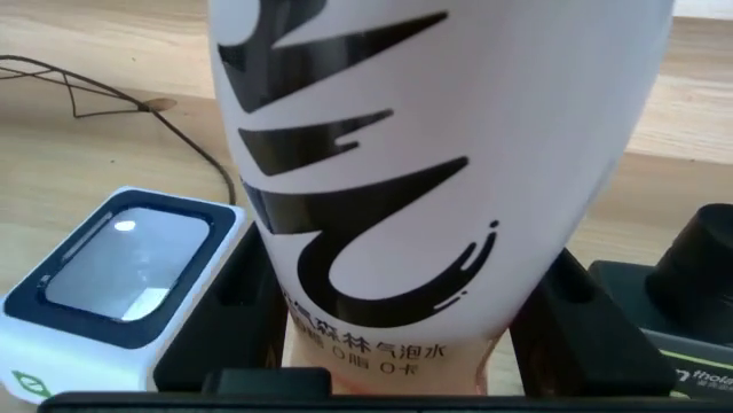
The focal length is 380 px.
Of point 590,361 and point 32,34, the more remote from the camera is point 32,34.
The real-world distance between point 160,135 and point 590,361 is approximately 458 millimetres.
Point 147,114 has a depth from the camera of 453 millimetres.
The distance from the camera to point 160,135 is 420 millimetres.
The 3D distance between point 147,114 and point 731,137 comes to 611 millimetres.
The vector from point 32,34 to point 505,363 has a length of 584 millimetres.
